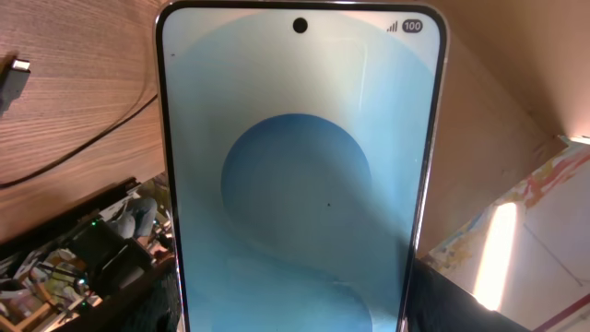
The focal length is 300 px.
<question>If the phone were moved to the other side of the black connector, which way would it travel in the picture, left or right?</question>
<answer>Left</answer>
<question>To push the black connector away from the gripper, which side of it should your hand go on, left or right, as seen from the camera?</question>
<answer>Right</answer>
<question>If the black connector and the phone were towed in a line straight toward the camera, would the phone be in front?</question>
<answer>Yes</answer>
